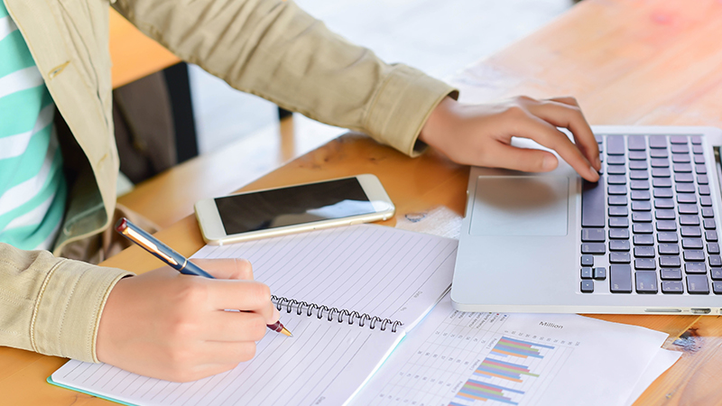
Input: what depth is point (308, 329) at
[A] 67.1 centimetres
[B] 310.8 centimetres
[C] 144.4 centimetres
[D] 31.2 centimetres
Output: A
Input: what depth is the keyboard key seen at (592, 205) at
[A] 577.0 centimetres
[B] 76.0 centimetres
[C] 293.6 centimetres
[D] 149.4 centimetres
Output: B
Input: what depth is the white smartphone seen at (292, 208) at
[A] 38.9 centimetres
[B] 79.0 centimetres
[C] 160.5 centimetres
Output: B
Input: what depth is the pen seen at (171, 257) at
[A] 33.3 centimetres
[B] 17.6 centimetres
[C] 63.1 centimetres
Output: C
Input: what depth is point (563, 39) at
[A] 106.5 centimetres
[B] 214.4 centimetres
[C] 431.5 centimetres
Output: A
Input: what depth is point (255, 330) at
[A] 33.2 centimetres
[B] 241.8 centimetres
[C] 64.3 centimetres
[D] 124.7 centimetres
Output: C
